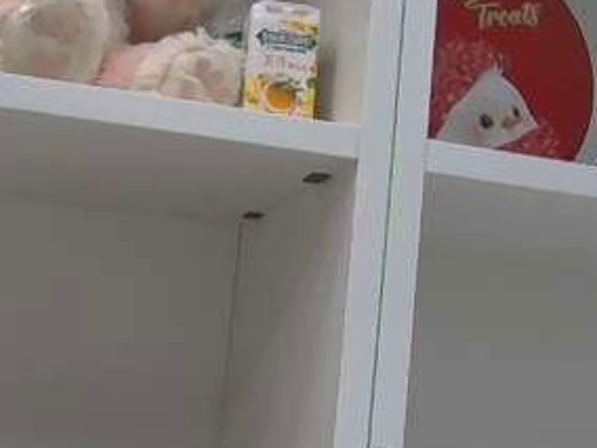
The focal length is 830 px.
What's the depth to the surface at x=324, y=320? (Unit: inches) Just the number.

17.6

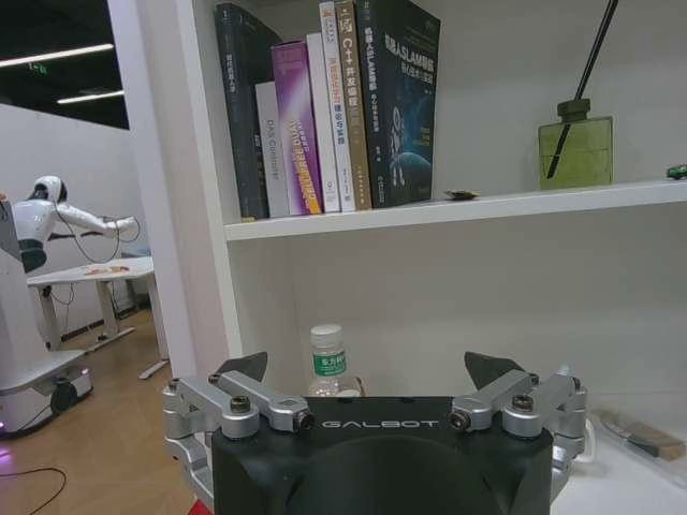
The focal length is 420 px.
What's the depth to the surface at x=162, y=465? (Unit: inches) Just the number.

72.2

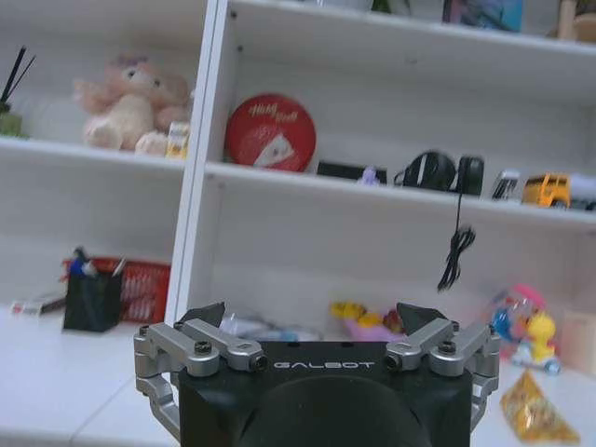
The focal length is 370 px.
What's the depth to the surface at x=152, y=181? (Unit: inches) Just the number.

35.5

